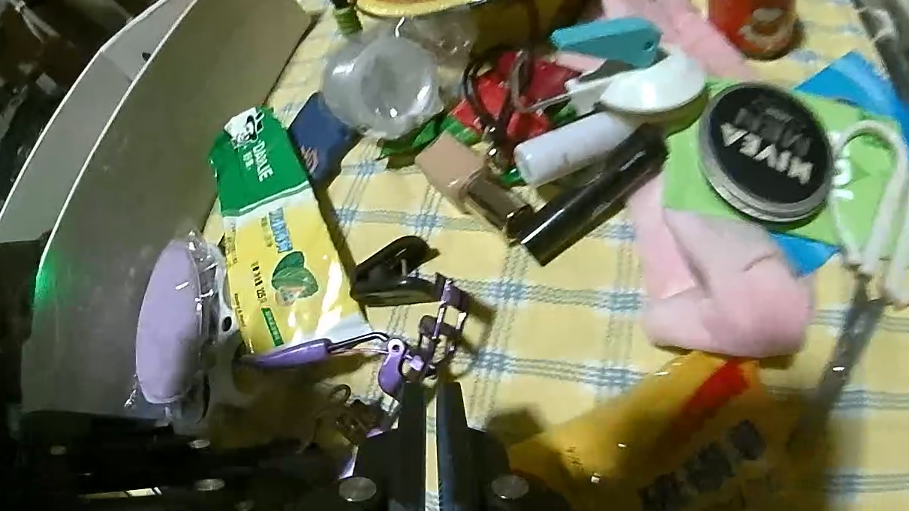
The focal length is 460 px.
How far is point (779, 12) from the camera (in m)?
0.140
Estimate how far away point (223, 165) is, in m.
0.270
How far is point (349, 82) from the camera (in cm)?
21.0
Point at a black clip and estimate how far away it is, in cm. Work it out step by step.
Pixel: (382, 280)
Opposite edges: (394, 241), (394, 305)
Size in pixels = 305 - 241 = 64 px
Physical size: about 2.8 cm
Distance from the camera = focal length * physical size / size in pixels = 460 * 2.8 / 64 = 20.1 cm
